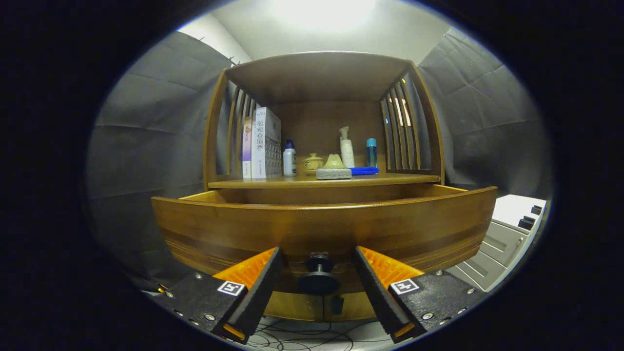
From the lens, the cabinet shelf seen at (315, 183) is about 29.3 centimetres away.
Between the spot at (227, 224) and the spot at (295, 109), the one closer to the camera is the spot at (227, 224).
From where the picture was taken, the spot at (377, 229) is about 13.8 centimetres away.
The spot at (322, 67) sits 35.3 centimetres from the camera.
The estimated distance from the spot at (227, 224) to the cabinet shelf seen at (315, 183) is 18.1 centimetres.
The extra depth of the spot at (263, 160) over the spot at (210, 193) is 14.9 centimetres.
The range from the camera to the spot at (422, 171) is 34.7 centimetres.
